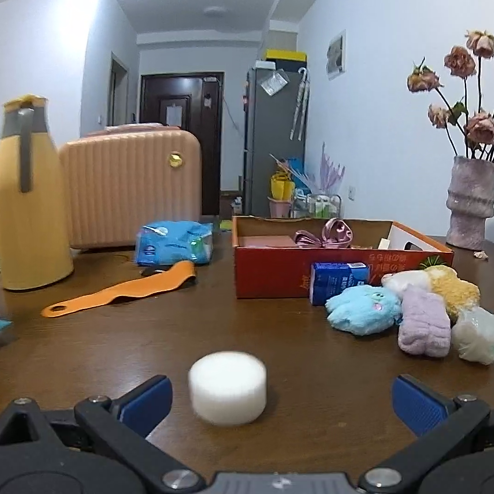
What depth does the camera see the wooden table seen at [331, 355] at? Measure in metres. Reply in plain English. Roughly 0.336 m from the viewpoint.
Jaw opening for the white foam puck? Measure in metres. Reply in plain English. Something like 0.057 m.
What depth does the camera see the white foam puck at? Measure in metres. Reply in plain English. The depth is 0.230 m.
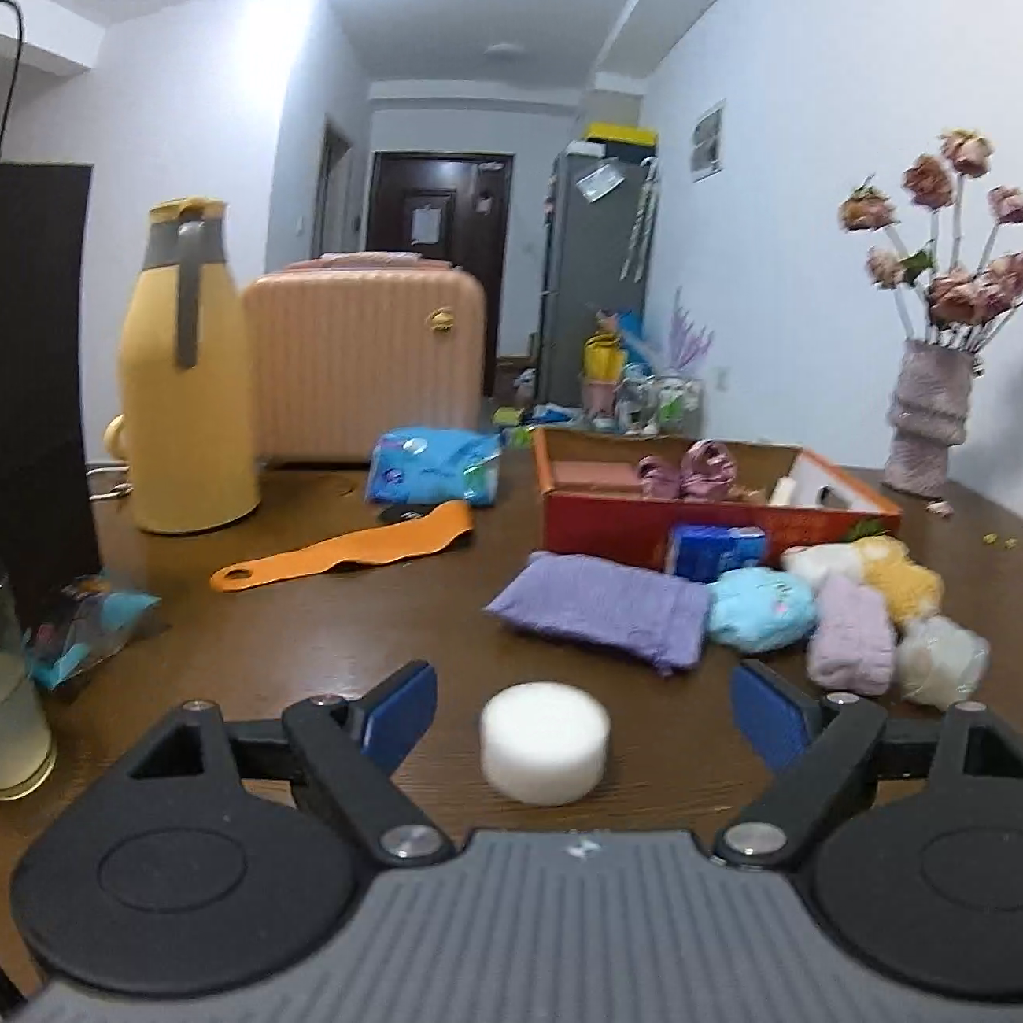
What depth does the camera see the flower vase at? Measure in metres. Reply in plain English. Roughly 0.746 m from the viewpoint.
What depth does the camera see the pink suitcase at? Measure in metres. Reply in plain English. The depth is 0.602 m.
